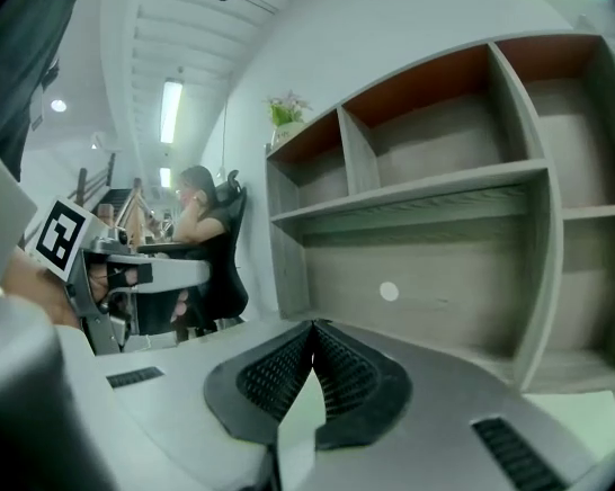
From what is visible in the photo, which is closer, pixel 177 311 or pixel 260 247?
pixel 177 311

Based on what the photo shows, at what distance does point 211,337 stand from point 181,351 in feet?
0.32

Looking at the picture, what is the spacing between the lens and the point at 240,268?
120.5cm

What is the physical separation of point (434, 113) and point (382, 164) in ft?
0.58

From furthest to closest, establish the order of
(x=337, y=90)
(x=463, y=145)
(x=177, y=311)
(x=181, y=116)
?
(x=181, y=116), (x=337, y=90), (x=463, y=145), (x=177, y=311)

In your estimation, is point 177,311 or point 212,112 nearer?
point 177,311

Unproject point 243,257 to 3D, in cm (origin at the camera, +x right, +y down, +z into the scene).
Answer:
(-43.2, 8.3, 112.4)

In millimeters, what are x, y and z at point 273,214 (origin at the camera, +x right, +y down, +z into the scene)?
(-113, -100, 543)

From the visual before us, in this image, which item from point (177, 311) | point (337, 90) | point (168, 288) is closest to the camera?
point (168, 288)

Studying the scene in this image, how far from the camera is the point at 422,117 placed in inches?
10.91

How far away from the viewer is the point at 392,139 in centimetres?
34.2

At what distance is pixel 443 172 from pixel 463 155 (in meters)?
0.06

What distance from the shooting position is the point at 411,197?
0.928 ft

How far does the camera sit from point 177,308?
0.18m

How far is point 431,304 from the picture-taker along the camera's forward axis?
32.4 centimetres

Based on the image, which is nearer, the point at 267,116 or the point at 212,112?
the point at 267,116

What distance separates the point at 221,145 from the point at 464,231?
1.95m

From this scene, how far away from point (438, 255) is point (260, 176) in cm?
85.6

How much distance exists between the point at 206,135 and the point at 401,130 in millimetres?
2882

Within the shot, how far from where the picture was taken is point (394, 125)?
1.082ft

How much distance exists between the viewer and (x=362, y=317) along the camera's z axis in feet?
1.54

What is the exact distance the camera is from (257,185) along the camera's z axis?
0.89 meters

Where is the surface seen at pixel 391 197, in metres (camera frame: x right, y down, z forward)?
(0.152, -0.086, 0.280)
